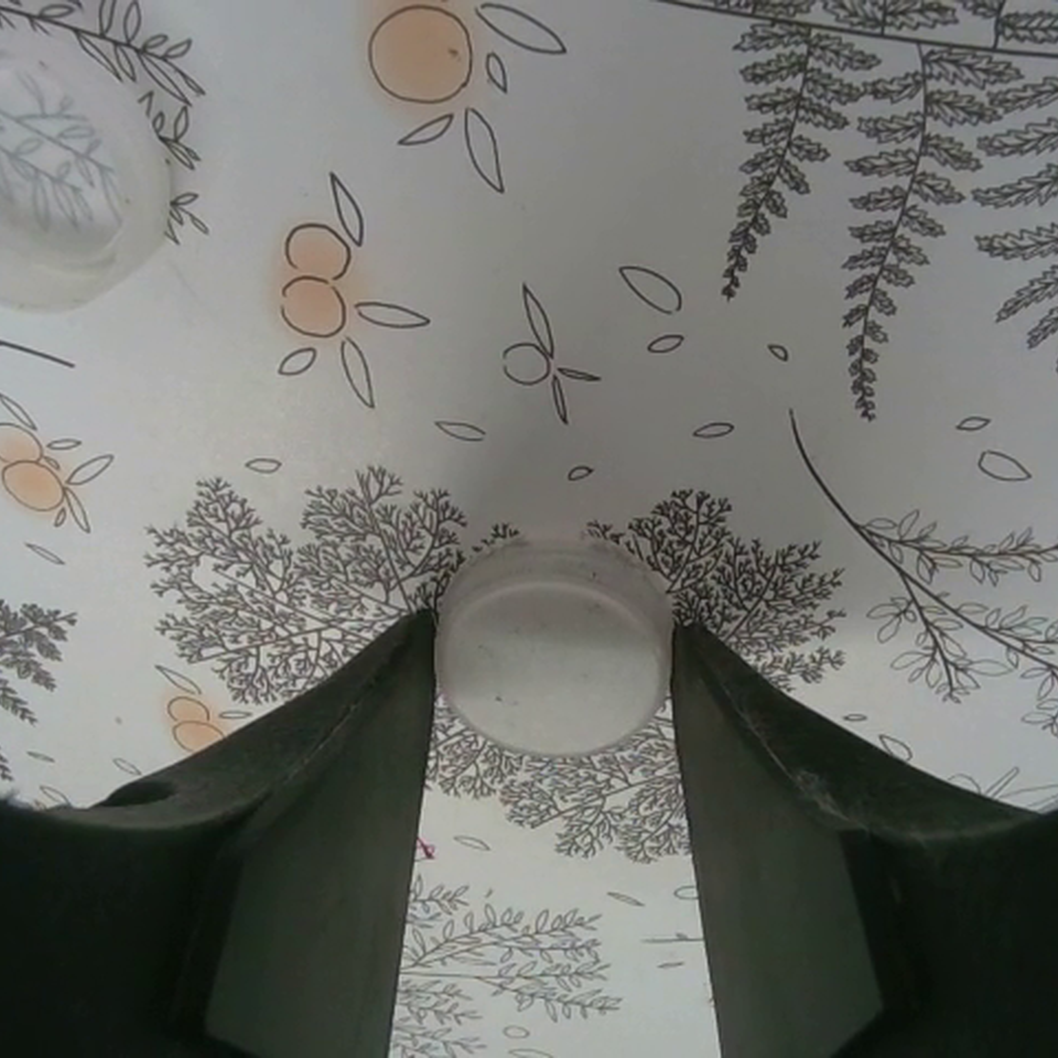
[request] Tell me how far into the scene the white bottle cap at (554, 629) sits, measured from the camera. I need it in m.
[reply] about 0.138 m
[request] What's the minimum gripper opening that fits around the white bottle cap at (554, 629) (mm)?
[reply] about 38 mm
